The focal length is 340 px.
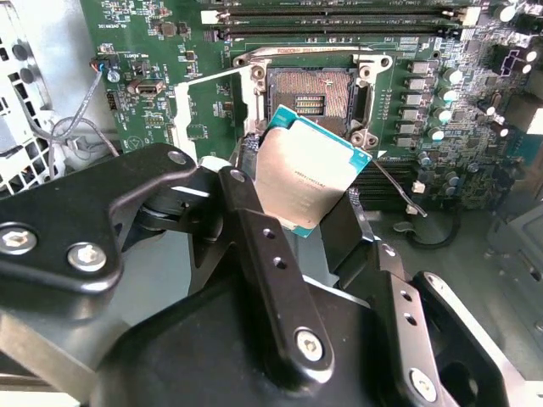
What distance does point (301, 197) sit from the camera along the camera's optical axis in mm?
153

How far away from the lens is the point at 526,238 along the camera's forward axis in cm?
21.5

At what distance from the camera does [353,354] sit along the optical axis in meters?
0.073

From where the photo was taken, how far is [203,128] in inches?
9.74

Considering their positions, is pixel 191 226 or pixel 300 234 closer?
pixel 191 226

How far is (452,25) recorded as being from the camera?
0.648 ft

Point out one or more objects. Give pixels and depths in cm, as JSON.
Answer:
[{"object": "cpu", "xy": [312, 164], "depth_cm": 14.3}]

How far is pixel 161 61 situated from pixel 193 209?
0.516ft

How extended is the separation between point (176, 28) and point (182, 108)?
0.063 metres

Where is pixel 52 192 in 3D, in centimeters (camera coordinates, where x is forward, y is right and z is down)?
(7.0, -4.6, -0.2)

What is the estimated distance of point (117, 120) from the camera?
24.7cm

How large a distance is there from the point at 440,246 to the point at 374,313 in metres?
0.188

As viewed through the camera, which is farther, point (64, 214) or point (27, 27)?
point (27, 27)

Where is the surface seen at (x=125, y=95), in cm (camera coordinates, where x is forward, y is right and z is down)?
(23.6, -10.3, -7.5)

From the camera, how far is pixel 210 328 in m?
0.063

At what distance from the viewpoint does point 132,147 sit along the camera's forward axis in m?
0.259

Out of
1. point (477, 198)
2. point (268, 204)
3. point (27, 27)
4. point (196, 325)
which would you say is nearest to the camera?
point (196, 325)

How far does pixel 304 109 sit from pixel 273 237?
0.549 feet
